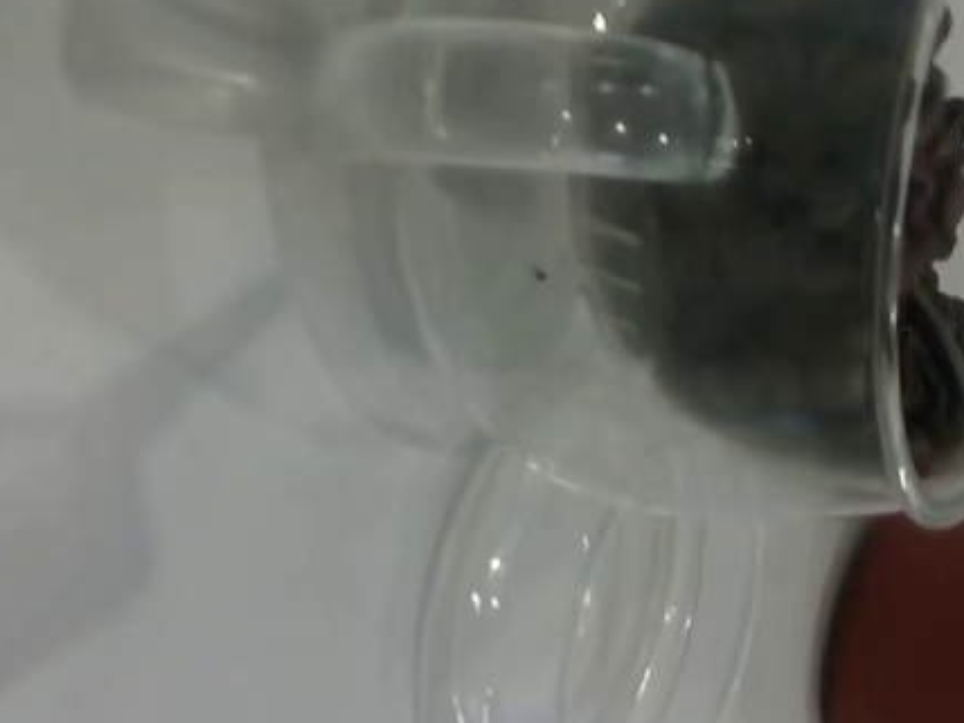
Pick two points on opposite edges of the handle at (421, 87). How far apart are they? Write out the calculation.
Physical span ≈ 7.3 cm
Endpoints: (66, 34), (734, 135)
Span in pixels = √((734 − 66)² + (135 − 34)²) = 676 px
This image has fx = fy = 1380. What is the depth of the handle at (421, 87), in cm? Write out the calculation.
Depth = focal length × physical span / span in pixels = 1380 × 7.3 / 676 = 14.9 cm
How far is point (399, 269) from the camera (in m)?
0.205
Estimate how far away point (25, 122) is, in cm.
14.8
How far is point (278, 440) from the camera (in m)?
0.190
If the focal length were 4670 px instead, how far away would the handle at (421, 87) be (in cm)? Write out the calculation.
Depth = focal length × physical span / span in pixels = 4670 × 7.3 / 676 = 50.4 cm
